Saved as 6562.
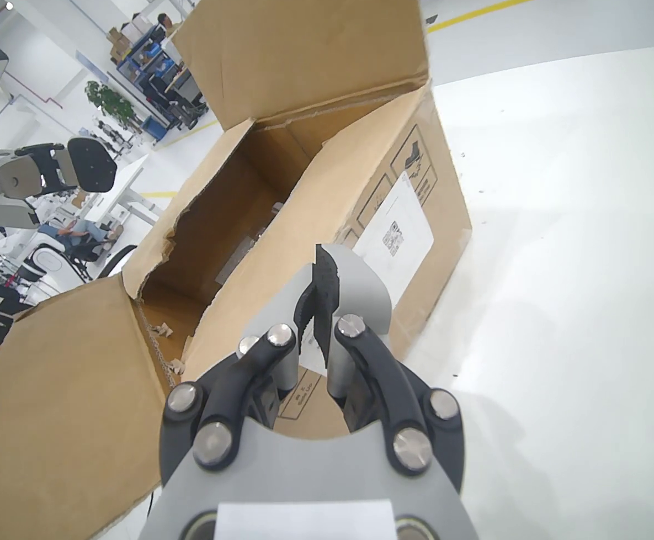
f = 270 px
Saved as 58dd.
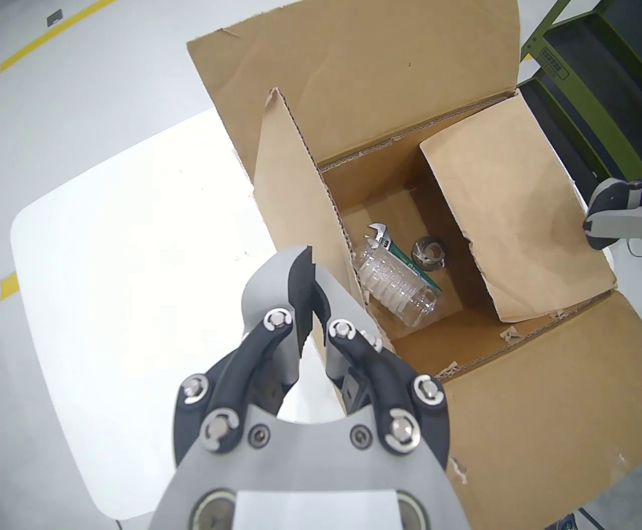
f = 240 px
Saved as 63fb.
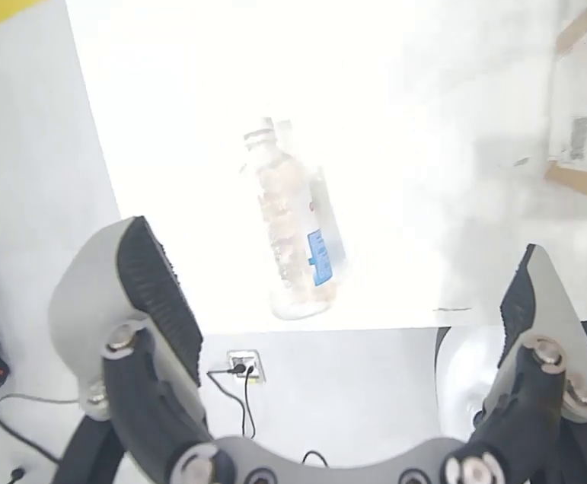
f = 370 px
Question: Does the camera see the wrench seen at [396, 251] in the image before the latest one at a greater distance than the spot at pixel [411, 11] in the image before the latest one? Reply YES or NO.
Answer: YES

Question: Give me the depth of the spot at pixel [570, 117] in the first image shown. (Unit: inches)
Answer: 10.2 in, roughly.

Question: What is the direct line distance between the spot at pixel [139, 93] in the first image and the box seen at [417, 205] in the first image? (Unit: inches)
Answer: Around 250.2 in, point to point.

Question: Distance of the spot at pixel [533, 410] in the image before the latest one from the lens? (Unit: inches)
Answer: Roughly 7.1 in from the viewpoint.

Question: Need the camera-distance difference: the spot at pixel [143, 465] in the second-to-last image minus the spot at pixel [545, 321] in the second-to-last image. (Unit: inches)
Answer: The spot at pixel [143, 465] in the second-to-last image is 5.4 in farther back.

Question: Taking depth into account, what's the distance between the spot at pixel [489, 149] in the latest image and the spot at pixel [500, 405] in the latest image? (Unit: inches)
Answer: The distance is about 10.6 in.

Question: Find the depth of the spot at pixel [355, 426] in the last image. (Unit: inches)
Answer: I'd say 42.8 in.

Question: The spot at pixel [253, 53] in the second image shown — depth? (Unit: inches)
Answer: I'd estimate 7.0 in.

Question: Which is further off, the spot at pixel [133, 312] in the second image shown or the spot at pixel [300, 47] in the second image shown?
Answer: That would be the spot at pixel [133, 312] in the second image shown.

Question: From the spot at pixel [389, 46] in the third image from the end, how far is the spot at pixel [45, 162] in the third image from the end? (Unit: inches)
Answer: Estimated: 13.0 in.

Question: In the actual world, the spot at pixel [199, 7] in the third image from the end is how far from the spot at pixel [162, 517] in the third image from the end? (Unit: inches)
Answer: Around 13.7 in.

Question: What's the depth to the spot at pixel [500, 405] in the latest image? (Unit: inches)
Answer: Looks like 2.9 in.

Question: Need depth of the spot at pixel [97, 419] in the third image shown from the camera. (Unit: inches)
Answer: Somewhere near 3.4 in.

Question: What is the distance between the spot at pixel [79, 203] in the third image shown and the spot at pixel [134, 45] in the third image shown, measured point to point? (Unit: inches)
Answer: Just about 41.2 in.

